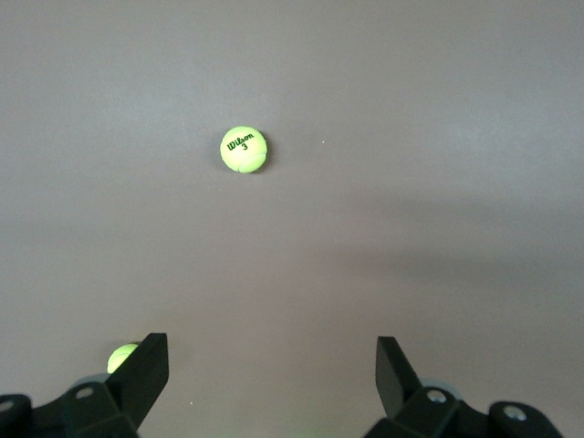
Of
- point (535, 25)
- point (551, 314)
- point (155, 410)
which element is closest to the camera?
point (535, 25)

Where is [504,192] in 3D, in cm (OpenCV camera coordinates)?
(33.9, -4.9, 56.9)

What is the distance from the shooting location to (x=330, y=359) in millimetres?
633

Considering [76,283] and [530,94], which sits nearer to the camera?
[530,94]

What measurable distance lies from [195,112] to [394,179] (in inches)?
13.19

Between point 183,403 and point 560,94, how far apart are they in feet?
2.714

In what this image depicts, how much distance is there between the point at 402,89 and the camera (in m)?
0.544

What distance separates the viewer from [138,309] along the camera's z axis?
2.054 feet

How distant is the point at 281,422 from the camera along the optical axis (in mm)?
660

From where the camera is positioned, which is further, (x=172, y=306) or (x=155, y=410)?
(x=155, y=410)

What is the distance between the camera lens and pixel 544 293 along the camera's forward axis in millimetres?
600

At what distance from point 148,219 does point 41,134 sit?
218 mm

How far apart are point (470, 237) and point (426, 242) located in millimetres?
73

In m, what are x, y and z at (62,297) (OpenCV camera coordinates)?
(-0.415, 0.134, 0.626)

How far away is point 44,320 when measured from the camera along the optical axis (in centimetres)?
63.5

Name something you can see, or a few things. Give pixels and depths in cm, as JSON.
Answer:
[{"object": "ball", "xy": [244, 149], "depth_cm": 50.7}]

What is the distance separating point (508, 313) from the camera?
1.995 ft

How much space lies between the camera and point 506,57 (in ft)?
1.742
